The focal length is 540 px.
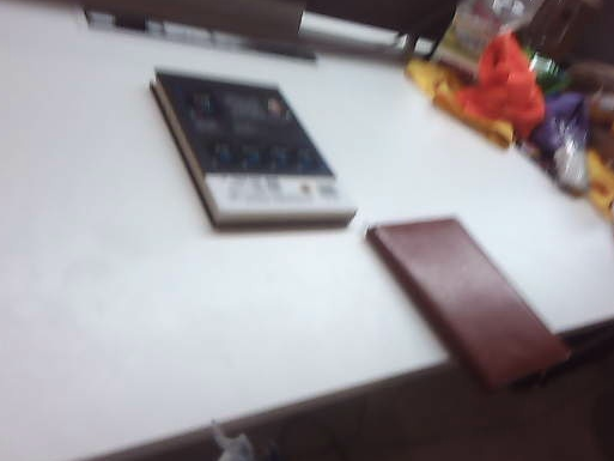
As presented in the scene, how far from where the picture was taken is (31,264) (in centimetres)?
42.8

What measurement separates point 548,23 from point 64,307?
108.6 centimetres

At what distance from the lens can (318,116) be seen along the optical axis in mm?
797

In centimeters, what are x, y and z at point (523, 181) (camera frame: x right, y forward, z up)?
(36.8, 92.9, 8.3)

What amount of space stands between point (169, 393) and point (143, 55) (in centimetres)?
48.6

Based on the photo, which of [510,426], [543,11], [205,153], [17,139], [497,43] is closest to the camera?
[17,139]

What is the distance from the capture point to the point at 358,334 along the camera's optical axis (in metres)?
0.518

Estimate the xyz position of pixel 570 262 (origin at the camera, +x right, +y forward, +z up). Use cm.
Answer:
(38.3, 79.3, -4.7)

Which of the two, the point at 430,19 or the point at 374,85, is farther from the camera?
the point at 430,19

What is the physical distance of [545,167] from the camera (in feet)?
3.335

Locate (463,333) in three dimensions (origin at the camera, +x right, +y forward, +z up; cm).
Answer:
(15.9, 55.0, -10.5)

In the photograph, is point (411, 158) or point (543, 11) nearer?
point (411, 158)

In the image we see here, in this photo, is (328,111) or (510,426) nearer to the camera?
(328,111)

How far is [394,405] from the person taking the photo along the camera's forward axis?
4.808 feet

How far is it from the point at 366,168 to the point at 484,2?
0.531m

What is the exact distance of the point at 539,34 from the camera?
1.134 meters

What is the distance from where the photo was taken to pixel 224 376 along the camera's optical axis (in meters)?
0.427

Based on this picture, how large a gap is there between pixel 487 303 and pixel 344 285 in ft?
0.556

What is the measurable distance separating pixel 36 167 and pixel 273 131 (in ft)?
0.899

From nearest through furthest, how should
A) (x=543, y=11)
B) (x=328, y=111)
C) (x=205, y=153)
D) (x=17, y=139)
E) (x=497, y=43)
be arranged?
(x=17, y=139), (x=205, y=153), (x=328, y=111), (x=497, y=43), (x=543, y=11)

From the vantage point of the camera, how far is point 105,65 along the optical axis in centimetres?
66.6

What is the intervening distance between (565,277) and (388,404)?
0.823 m

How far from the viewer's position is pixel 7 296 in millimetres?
401
